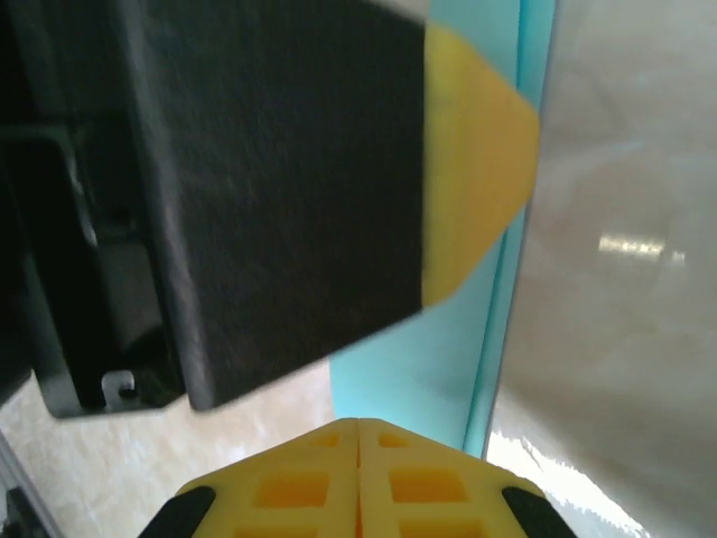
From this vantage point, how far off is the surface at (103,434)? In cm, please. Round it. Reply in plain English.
About 27cm from the camera.

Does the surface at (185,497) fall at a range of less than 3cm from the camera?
no

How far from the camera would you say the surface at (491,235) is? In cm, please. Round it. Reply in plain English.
I'd estimate 7cm.

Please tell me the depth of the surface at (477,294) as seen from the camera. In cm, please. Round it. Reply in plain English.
The surface at (477,294) sits about 11cm away.

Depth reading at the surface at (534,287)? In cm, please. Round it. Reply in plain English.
It's roughly 10cm from the lens.

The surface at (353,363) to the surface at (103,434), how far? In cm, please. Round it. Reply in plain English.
Best guess: 22cm.

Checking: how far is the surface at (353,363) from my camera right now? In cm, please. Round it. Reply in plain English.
Maybe 13cm.

